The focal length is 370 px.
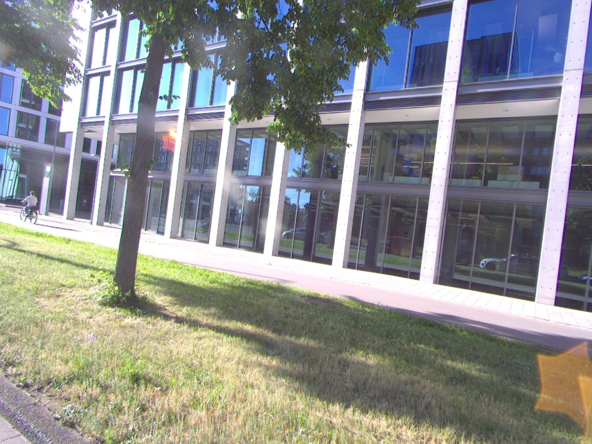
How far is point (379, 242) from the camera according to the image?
18546 mm

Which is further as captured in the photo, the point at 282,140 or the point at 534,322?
the point at 534,322

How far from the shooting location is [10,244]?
401 inches

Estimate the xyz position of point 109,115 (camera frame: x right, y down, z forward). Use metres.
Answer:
(-12.82, -7.06, 26.05)

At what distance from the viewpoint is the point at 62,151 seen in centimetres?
4506

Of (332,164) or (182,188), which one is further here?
(332,164)

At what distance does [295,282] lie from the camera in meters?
10.6

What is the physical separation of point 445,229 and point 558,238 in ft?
14.2

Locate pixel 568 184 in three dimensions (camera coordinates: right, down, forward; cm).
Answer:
(857, -115, 1109)

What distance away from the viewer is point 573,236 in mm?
12492

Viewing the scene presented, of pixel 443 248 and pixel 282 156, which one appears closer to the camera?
pixel 443 248

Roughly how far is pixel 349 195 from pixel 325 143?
31.5 feet

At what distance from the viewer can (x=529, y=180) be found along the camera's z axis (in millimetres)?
13428

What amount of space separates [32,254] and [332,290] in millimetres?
7416

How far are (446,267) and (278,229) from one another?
7.99 m

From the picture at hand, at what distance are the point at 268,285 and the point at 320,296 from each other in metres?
1.40

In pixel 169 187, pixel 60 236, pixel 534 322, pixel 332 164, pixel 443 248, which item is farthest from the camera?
pixel 332 164

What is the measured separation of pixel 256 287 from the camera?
889 centimetres

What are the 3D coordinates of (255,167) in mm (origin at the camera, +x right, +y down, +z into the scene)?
(-2355, -3060, 21469)

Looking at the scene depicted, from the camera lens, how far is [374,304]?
8.28 m

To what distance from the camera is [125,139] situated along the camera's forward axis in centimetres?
3046

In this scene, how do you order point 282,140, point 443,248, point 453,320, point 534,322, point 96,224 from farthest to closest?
point 96,224
point 443,248
point 534,322
point 453,320
point 282,140

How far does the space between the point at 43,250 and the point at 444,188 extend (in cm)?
1267
